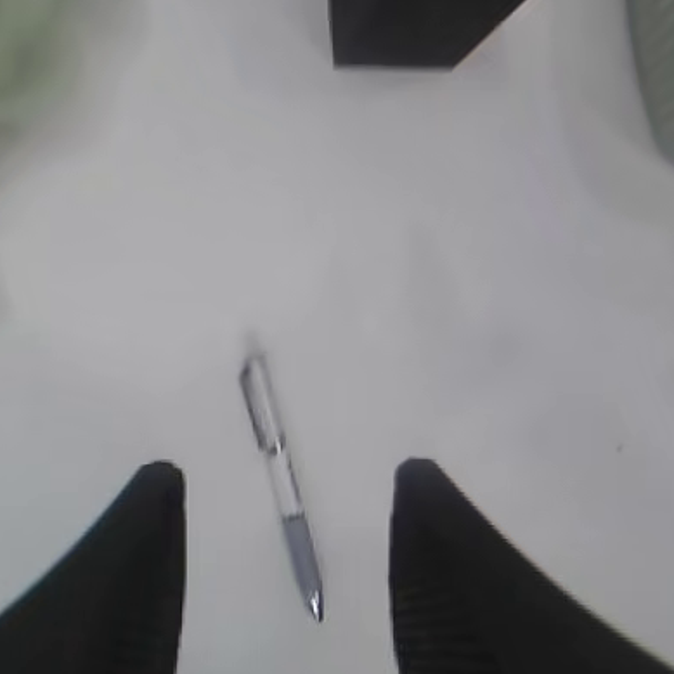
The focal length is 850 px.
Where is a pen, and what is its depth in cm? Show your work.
Pixel: (269, 432)
Opposite edges: (247, 353), (318, 621)
Apparent size = √((318 - 247)² + (621 - 353)²) = 277 px
Physical size ≈ 13.8 cm
Distance from the camera = focal length × physical size / apparent size = 850 × 13.8 / 277 = 42.3 cm
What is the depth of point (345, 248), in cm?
46.1
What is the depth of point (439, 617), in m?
0.094
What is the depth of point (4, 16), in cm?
43.8
